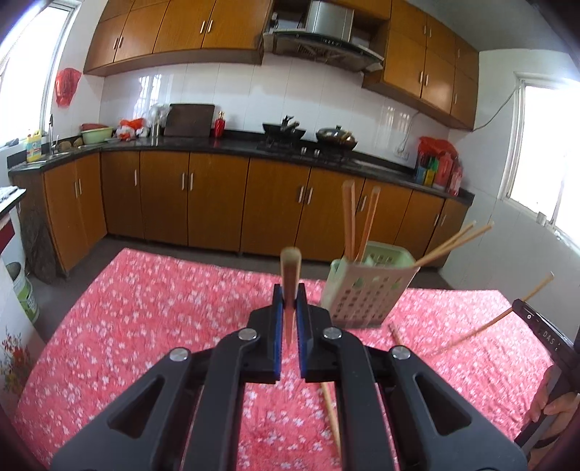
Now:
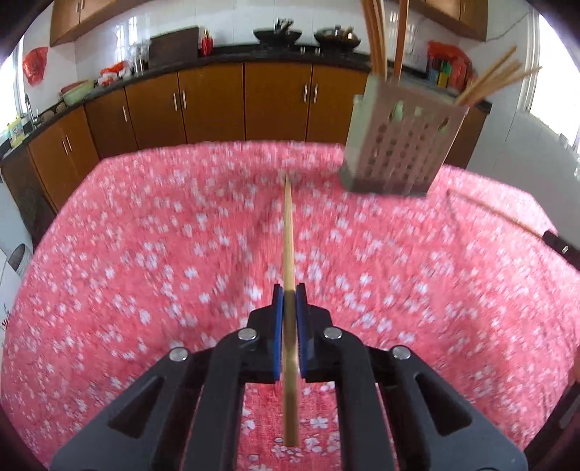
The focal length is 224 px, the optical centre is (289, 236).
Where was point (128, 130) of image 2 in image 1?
[135, 195]
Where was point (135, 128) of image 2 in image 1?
[142, 196]
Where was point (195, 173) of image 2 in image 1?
[209, 299]
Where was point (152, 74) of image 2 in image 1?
[166, 147]
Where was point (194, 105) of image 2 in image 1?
[199, 189]
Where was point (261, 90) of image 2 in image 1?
[261, 187]
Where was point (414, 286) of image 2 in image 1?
hidden
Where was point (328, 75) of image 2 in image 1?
[323, 179]
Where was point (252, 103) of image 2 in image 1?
[252, 198]
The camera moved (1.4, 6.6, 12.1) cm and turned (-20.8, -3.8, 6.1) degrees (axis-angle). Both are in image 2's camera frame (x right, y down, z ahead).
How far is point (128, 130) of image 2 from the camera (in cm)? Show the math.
In image 1: (135, 195)
Lens distortion: too large to triangulate
Depth: about 104.3 cm
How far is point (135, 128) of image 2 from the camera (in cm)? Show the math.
In image 1: (142, 196)
Lens distortion: too large to triangulate
Depth: about 104.7 cm
